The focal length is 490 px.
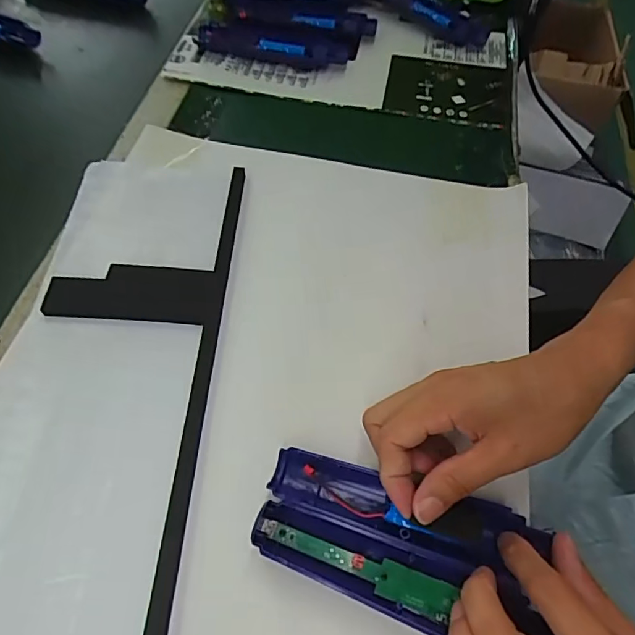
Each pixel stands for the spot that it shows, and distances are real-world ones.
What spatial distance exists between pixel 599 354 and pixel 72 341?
0.346 meters

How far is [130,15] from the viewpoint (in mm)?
627

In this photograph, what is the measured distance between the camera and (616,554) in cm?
34.3

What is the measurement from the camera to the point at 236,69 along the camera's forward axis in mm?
542

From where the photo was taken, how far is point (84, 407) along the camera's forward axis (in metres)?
0.336

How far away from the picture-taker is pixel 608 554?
0.347 metres

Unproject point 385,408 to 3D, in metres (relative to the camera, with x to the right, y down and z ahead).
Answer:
(0.042, 0.056, 0.305)

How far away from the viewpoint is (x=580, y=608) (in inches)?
9.05

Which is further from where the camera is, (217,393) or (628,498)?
(217,393)

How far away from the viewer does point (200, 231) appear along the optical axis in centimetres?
40.7

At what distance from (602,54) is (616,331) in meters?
2.144

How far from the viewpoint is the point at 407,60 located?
58.6 cm

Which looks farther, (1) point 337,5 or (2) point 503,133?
(1) point 337,5

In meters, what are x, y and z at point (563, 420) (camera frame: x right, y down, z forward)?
(0.131, 0.055, 0.263)

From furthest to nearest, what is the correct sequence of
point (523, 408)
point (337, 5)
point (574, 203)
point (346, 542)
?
point (574, 203) → point (337, 5) → point (346, 542) → point (523, 408)

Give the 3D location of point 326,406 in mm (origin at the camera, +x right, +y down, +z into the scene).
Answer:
(8, 78, 434)

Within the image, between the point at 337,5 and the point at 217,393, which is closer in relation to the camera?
the point at 217,393

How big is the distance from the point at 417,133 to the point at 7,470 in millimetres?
460

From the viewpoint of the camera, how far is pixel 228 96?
520mm

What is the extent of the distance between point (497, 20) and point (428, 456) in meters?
0.626

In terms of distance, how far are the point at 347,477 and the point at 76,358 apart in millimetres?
209

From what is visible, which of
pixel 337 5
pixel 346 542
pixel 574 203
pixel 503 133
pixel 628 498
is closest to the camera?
pixel 346 542
